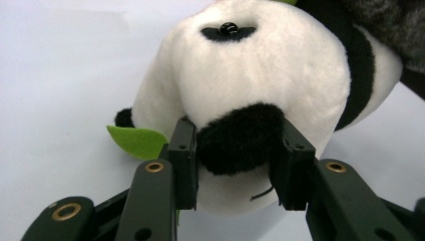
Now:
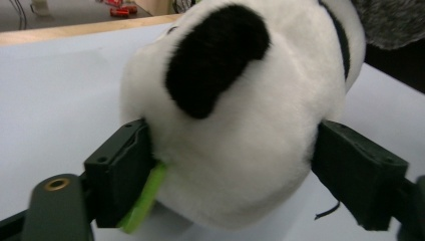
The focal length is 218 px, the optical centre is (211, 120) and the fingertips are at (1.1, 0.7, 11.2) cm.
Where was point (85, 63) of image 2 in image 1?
[108, 24]
